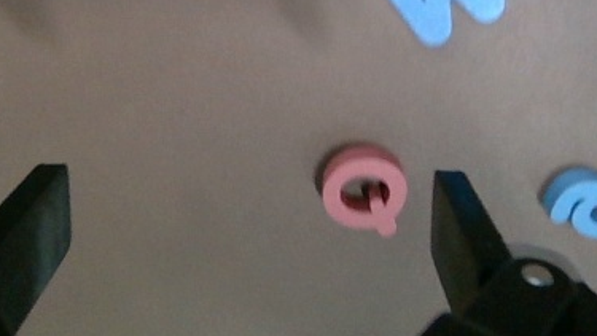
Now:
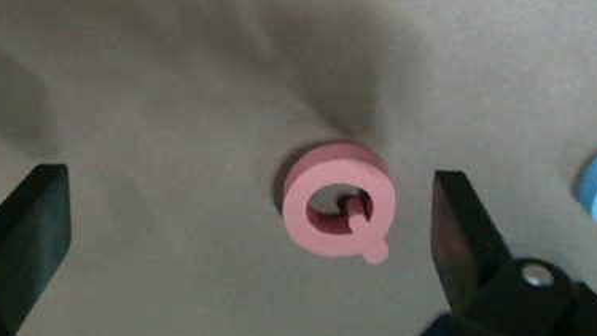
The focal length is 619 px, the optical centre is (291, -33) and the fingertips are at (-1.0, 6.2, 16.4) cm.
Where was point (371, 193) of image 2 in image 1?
[389, 184]
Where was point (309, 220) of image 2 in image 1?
[341, 200]
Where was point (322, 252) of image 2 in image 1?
[347, 224]
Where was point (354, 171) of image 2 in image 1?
[378, 167]
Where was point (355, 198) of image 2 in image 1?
[376, 186]
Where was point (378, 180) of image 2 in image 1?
[395, 175]
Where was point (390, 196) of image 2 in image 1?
[403, 187]
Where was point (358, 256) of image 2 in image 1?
[374, 230]
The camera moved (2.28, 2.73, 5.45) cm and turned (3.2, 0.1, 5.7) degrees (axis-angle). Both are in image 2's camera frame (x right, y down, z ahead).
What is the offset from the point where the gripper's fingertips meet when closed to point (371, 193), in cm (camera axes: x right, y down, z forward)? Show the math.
Match in image 1: (389, 184)
Lens distortion: small
Without the rotation = (389, 184) rotated by (-3.2, -0.1, -5.7) degrees = (413, 212)
Disparity in x = 413 − 371 = 42 px
Pixels from centre = 413 − 291 = 122 px
Depth = (focal length × move right − pixels from centre × move ahead) / disparity = (619 × 2.28 − 122 × 5.45) / 42 = (1411.32 − 664.9) / 42 = 746.42 / 42 = 17.8 cm
Right of the camera = (x − centre x) × depth / focal length = (371 − 291) × 17.8 / 619 = 2.3 cm
Down from the camera = (y − centre y) × depth / focal length = (193 − (-33)) × 17.8 / 619 = 6.5 cm
From the fingertips = (right, down, depth) − fingertips = (2.3, 6.5, 17.8) − (-1.0, 6.2, 16.4) = (3.3, 0.3, 1.4) cm
Between the fingers? maybe
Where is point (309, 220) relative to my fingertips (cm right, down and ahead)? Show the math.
Match in image 1: (341, 200)
Lens distortion: small
Without the rotation = (341, 200) rotated by (-3.2, -0.1, -5.7) degrees = (366, 234)
Disparity in x = 366 − 309 = 57 px
Pixels from centre = 366 − 291 = 75 px
Depth = (focal length × move right − pixels from centre × move ahead) / disparity = (619 × 2.28 − 75 × 5.45) / 57 = (1411.32 − 408.75) / 57 = 1002.57 / 57 = 17.6 cm
Right of the camera = (x − centre x) × depth / focal length = (309 − 291) × 17.6 / 619 = 0.5 cm
Down from the camera = (y − centre y) × depth / focal length = (220 − (-33)) × 17.6 / 619 = 7.2 cm
From the fingertips = (right, down, depth) − fingertips = (0.5, 7.2, 17.6) − (-1.0, 6.2, 16.4) = (1.5, 1.0, 1.2) cm
Between the fingers? maybe
